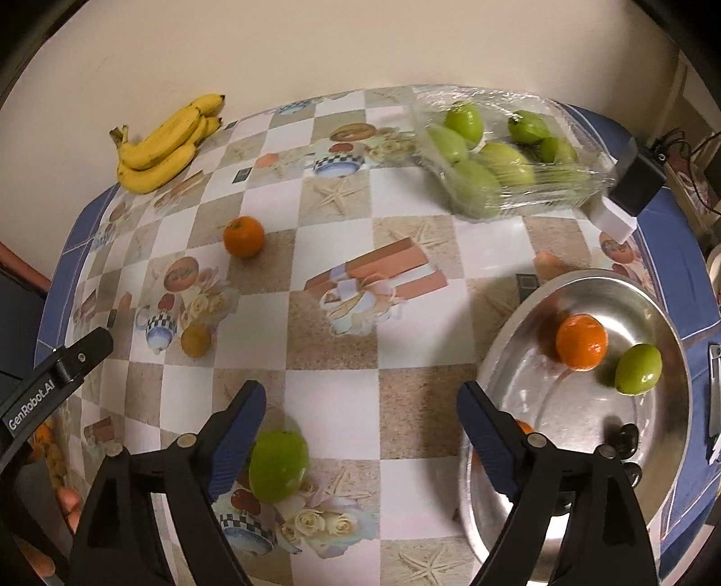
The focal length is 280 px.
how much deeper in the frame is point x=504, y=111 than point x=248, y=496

It's 3.9 cm deeper.

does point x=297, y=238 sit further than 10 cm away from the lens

Yes.

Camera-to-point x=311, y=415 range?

The camera is 17.6 cm from point x=311, y=415.

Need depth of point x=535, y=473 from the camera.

I'd say 5.1 cm.

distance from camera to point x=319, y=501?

Estimated at 15.4 cm.

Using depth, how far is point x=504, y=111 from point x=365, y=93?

Best guess: 19.2 cm.

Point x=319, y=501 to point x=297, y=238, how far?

Best guess: 20.5 cm.

